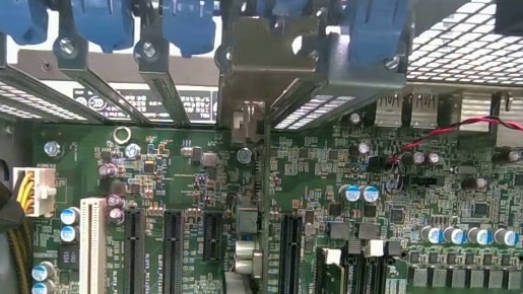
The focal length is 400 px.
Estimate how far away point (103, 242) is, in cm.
20.6
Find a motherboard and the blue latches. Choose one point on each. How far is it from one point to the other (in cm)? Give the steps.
Motherboard: pixel (467, 252), depth ≈ 21.6 cm
Blue latches: pixel (101, 3), depth ≈ 8.4 cm
Difference in the image plane ≈ 17.3 cm
Depth difference = 21.6 − 8.4 = 13.2 cm
Total distance = √(difference in the image plane² + depth difference²) = √(17.3² + 13.2²) = 21.8 cm
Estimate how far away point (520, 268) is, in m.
0.217
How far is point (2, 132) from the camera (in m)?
0.190
